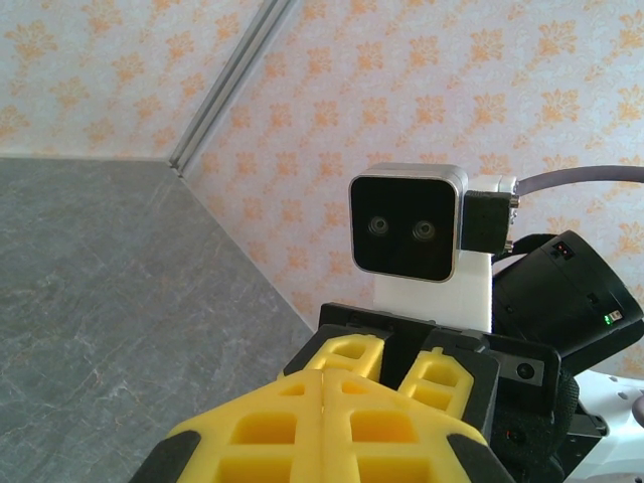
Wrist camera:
Prompt: How far off is point <155, 230> from whoever took this picture? Answer in a sentence.
Response: It's about 63.8 cm away.

Prompt: How far off is point <252, 190> from whoever took this picture? Answer in a sentence.
Response: It's about 82.6 cm away.

Prompt: How far off is point <602, 89> from whoever took this picture? Answer in a sentence.
Response: It's about 55.5 cm away.

Prompt: How far off is point <622, 333> from whoever took this picture? Answer in a sentence.
Response: It's about 19.8 cm away.

